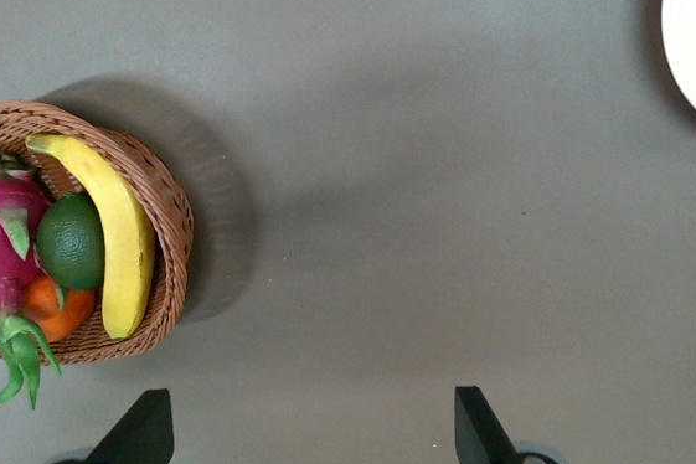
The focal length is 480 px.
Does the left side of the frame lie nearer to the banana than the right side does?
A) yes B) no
A) yes
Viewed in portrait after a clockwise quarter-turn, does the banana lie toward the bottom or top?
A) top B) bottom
A) top
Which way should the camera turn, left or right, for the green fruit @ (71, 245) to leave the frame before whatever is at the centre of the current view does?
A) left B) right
B) right
